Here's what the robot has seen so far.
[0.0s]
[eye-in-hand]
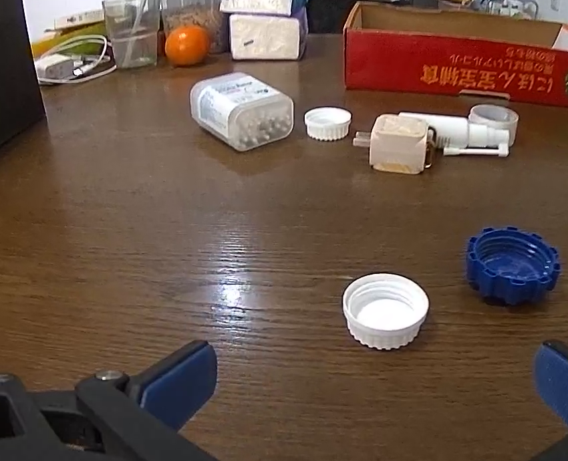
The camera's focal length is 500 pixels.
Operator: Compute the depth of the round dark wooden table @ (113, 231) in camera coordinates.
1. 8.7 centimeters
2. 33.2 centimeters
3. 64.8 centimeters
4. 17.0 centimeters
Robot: 2
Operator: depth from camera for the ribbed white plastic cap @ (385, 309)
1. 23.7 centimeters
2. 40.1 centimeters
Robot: 1
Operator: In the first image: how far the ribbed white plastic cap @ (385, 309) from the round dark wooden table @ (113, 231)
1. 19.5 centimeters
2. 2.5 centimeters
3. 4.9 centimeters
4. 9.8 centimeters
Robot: 1
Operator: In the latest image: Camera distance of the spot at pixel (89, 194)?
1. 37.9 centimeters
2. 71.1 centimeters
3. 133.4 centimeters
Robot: 1
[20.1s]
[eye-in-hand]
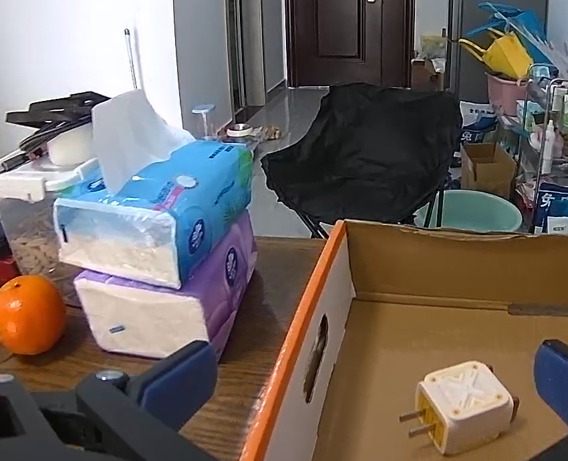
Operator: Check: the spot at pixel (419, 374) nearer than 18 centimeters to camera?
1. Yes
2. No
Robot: 2
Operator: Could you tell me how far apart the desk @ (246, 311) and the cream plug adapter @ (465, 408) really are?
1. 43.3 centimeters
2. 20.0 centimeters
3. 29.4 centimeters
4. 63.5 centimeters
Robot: 2
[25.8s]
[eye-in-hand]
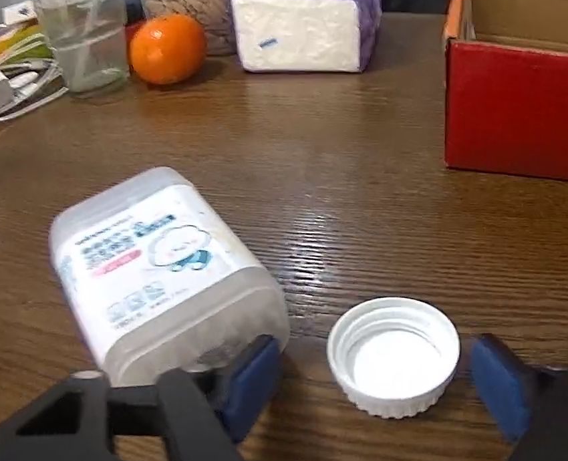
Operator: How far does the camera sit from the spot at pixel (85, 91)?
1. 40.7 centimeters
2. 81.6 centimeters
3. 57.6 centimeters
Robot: 1
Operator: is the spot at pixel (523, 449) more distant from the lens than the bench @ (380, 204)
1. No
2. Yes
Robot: 1
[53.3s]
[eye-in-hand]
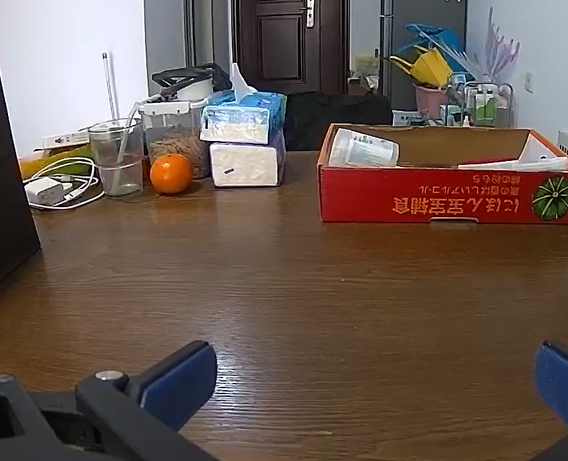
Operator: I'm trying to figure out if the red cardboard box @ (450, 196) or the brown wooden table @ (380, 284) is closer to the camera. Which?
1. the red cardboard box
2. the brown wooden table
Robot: 2
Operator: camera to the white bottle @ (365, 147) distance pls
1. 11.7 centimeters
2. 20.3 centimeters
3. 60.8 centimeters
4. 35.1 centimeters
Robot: 3
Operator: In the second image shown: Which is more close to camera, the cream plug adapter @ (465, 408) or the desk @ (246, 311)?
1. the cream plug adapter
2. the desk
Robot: 1
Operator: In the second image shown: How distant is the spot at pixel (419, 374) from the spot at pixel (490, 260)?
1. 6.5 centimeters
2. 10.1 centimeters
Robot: 2
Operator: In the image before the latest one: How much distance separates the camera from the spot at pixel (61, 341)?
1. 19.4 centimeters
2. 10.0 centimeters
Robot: 1
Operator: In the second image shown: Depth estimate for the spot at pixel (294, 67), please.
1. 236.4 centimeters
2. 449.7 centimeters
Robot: 2
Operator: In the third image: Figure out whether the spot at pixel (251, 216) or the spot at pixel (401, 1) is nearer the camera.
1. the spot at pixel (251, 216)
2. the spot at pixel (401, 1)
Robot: 1
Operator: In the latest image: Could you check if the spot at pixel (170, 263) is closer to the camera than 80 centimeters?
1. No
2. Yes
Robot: 2
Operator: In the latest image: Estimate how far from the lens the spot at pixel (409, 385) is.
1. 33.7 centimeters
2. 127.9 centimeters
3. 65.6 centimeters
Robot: 1
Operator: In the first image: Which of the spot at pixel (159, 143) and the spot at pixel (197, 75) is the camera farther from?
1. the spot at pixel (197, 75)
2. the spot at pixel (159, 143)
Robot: 1
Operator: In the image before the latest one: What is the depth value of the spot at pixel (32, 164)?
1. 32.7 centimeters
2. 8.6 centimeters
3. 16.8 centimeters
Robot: 1
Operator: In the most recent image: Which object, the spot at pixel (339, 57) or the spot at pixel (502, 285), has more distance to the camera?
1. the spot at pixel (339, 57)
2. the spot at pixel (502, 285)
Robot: 1
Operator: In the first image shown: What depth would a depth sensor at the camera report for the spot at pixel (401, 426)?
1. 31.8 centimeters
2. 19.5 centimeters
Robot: 2
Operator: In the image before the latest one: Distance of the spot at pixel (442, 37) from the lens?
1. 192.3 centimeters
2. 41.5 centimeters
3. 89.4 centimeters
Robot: 2
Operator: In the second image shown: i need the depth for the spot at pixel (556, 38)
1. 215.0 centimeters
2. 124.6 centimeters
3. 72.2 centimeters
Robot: 1
